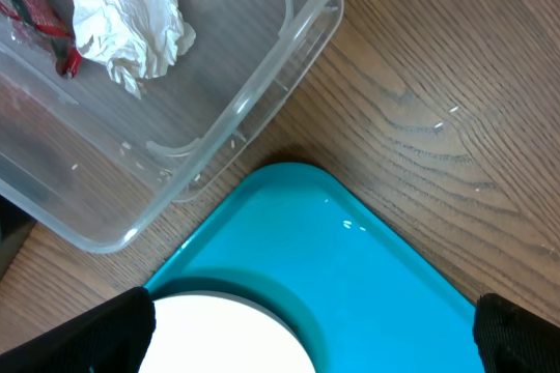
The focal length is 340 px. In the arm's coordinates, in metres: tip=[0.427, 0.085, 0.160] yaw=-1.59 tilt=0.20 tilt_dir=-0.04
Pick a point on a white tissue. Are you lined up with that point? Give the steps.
White tissue: at (133, 32)
Where the gripper would land: (314, 178)
Error right in the image ≈ -0.102 m
Error up in the image ≈ 0.093 m
Image right, in the arm's axes = (cos(yaw), sin(yaw)) = (cos(-1.59), sin(-1.59)) = (-0.019, -1.000)
Image up, in the arm's axes = (-sin(yaw), cos(yaw)) = (1.000, -0.019)
Move = error right * image right + error up * image up = -0.102 * (-0.019, -1.000) + 0.093 * (1.000, -0.019) = (0.095, 0.100) m
Goal = tip + move = (0.427, 0.085) + (0.095, 0.100) = (0.522, 0.185) m
Length of the move = sqrt(0.095^2 + 0.100^2) = 0.138 m
Lined up (within 0.02 m)? 0.138 >= 0.02, so no
